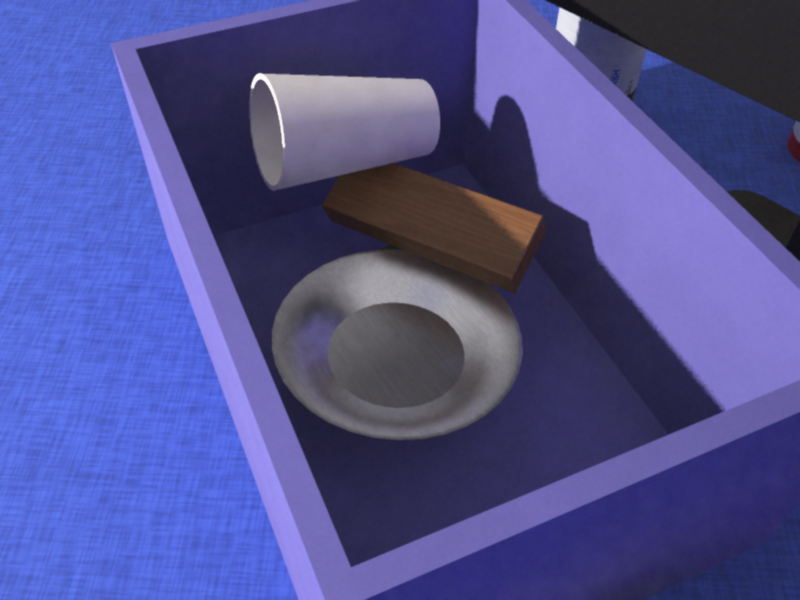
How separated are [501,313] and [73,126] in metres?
0.44

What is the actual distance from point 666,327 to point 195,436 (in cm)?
29.6

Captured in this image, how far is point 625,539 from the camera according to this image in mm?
357

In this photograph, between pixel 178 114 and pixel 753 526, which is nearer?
pixel 753 526

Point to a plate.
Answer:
[396, 345]

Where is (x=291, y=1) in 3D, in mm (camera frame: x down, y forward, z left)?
(-314, 866, 114)

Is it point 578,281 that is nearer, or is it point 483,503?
point 483,503

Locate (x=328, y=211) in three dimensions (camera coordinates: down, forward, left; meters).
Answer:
(-0.060, 0.555, 0.048)

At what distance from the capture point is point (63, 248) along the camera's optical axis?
2.053 feet

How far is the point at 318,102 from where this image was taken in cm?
49.1

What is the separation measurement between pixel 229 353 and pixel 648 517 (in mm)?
191

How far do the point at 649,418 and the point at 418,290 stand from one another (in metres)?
0.17

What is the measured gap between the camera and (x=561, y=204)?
0.56 meters

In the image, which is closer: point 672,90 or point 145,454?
point 145,454

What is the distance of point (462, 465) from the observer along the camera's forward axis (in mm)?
503

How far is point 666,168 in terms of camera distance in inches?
17.25

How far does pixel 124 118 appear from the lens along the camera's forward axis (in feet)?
2.40

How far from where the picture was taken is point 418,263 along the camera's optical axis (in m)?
0.55
